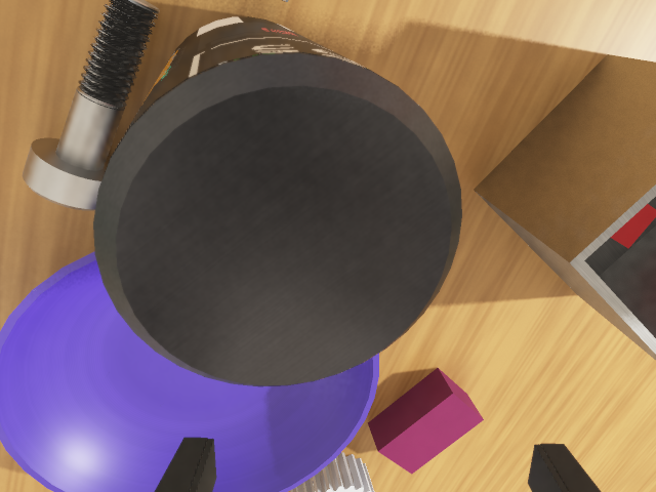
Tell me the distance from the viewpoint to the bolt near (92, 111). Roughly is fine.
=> 16 centimetres from the camera.
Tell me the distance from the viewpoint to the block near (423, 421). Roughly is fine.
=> 27 centimetres from the camera.
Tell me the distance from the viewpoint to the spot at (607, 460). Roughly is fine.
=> 36 centimetres from the camera.
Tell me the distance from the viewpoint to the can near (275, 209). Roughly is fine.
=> 8 centimetres from the camera.
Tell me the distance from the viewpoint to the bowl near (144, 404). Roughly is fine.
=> 24 centimetres from the camera.
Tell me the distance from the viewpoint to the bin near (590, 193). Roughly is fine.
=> 18 centimetres from the camera.
